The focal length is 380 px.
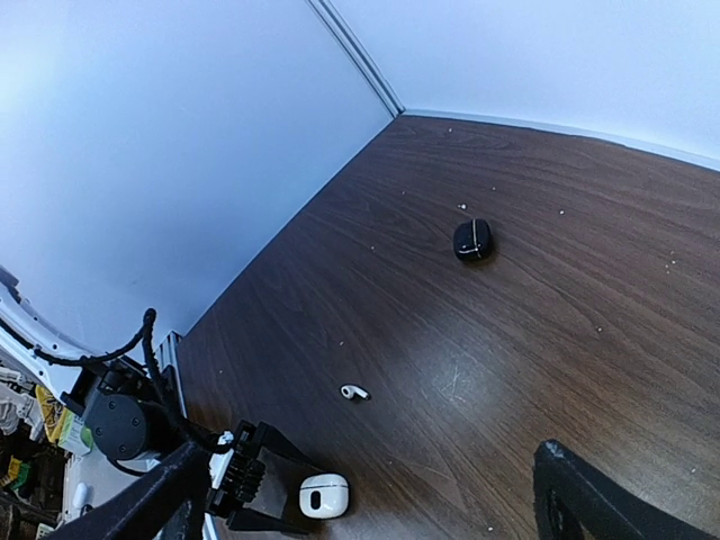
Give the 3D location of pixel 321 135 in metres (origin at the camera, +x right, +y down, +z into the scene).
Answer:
(-0.096, -0.285, 0.790)

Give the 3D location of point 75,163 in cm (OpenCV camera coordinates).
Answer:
(-54.3, -19.5, 55.5)

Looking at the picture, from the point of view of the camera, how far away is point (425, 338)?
0.398 meters

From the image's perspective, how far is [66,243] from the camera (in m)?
0.593

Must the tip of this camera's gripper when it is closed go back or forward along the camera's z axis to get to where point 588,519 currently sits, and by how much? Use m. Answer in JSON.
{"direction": "back", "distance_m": 0.031}

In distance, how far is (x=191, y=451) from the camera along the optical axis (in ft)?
0.281

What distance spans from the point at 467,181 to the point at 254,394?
0.422 metres

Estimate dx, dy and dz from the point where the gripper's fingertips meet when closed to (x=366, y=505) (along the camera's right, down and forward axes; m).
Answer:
(-0.001, 0.168, 0.218)

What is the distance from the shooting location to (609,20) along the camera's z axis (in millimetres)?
294

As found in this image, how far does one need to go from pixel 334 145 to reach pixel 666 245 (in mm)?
682

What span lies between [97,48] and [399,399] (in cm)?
76.1

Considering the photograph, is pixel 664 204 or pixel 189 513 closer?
pixel 189 513

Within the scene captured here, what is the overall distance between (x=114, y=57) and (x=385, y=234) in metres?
0.597

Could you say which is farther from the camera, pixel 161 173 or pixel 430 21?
pixel 161 173

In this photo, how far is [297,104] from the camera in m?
0.737

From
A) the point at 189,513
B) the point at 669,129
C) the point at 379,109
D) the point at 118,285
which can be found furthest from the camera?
the point at 379,109

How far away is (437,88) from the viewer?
668 mm

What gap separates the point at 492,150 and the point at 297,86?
431mm

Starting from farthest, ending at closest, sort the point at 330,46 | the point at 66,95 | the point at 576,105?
1. the point at 330,46
2. the point at 66,95
3. the point at 576,105

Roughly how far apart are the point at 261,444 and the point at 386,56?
72.0 cm

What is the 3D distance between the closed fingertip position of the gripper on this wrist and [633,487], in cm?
24.4

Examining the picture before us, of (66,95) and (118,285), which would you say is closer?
(66,95)

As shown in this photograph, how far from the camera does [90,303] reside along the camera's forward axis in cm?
65.4

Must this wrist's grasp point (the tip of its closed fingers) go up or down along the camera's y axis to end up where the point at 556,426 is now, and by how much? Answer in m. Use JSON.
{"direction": "down", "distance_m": 0.074}

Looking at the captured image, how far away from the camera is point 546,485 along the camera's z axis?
0.083 meters

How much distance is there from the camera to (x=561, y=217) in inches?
15.20

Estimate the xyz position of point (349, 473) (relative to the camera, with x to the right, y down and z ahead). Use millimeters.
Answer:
(-16, 205, 343)
